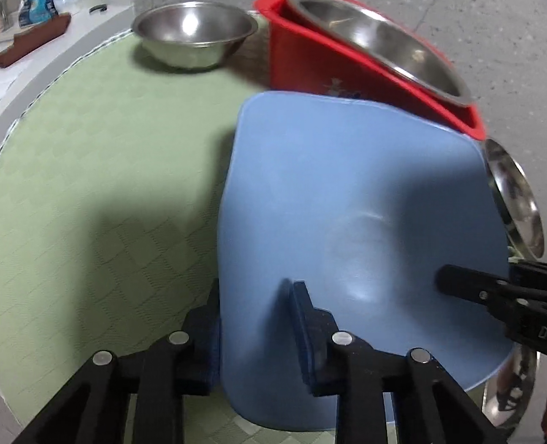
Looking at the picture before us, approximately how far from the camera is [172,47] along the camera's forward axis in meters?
0.213

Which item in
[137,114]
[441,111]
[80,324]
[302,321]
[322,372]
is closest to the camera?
[322,372]

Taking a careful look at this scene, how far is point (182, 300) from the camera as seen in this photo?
16.3cm

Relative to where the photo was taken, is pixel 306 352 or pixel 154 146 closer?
pixel 306 352

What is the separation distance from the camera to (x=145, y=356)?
2.39 inches

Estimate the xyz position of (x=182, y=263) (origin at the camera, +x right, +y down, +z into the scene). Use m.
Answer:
(-0.064, 0.029, 0.173)

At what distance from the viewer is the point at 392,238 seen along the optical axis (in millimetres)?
197

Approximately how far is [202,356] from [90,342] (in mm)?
127

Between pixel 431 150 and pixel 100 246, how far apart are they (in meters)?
0.263

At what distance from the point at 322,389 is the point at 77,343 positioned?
6.52 inches

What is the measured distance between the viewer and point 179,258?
0.571 ft

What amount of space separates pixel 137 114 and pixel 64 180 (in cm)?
9.5

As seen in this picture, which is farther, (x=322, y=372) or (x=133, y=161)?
(x=133, y=161)

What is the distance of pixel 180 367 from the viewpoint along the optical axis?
0.209ft

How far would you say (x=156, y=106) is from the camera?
0.730 ft

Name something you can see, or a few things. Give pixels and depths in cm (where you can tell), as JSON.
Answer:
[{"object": "steel bowl", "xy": [380, 41]}, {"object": "red basin", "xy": [342, 66]}, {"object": "blue plate", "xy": [342, 189]}, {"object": "round bench", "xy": [81, 173], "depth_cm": 17.5}]

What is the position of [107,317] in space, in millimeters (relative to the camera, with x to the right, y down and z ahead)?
(-110, 65, 141)

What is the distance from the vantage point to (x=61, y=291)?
0.138 m
